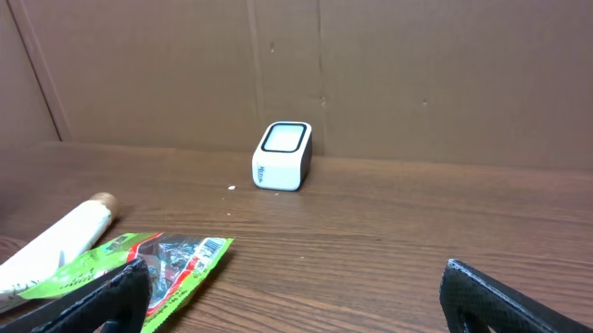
Quick one: lateral offset from the jaws to the green snack bag at (182, 257)? Answer in a sentence. Answer: It's 13.2 centimeters to the left.
Tell me the along-axis distance from the gripper's tips to the green snack bag at (182, 257). Tell me briefly. Answer: 20.1 centimeters more.
